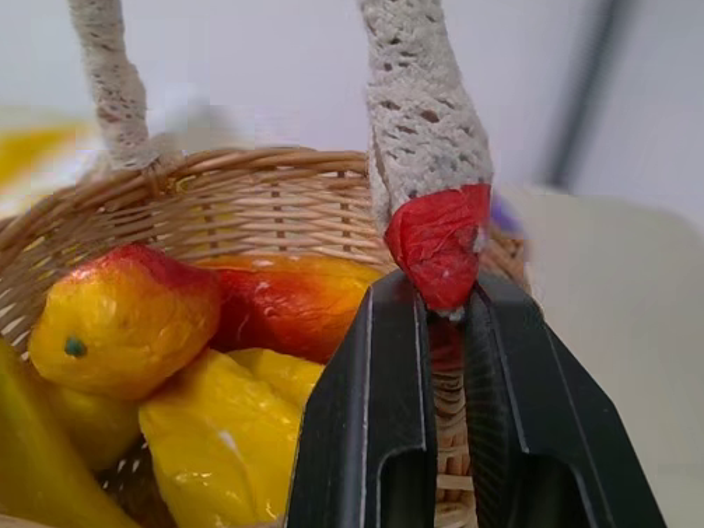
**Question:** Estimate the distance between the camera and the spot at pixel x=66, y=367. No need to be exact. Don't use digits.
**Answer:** seven inches

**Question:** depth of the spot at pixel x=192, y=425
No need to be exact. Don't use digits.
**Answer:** seven inches

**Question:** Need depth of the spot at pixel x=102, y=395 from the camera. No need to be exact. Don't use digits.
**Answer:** seven inches

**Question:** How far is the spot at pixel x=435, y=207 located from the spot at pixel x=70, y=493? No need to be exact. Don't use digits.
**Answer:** six inches

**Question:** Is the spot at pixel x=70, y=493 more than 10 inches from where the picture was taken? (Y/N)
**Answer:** N

